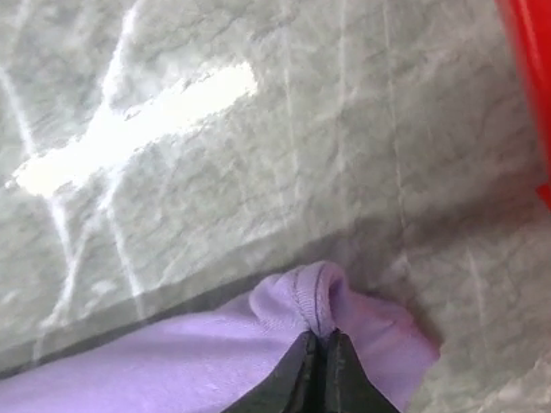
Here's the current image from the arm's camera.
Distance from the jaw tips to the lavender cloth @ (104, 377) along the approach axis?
The lavender cloth @ (104, 377): 17 millimetres.
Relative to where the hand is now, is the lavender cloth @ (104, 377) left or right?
Easy: left.
